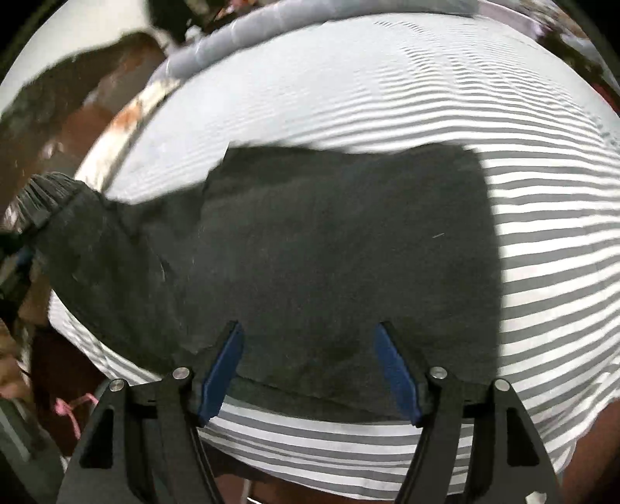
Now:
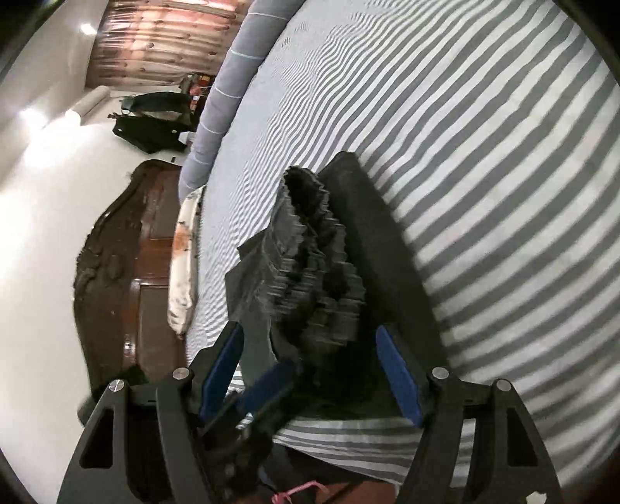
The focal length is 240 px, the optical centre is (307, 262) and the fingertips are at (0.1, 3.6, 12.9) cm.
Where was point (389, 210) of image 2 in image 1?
[493, 221]
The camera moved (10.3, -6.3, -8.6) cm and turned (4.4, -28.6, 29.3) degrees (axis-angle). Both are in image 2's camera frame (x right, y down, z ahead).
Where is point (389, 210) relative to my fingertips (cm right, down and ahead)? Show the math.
Same point in image 1: (493, 221)
Lens distortion: too large to triangulate
Depth ≈ 15.9 cm
Right of the camera ≈ 5.7 cm
Down from the camera ≈ -3.7 cm
Offset = (right, down, depth) - fingertips = (5.7, -3.7, 15.9) - (0.1, 3.6, 12.9) = (5.6, -7.3, 3.0) cm
Would the fingertips close on that exact spot? no
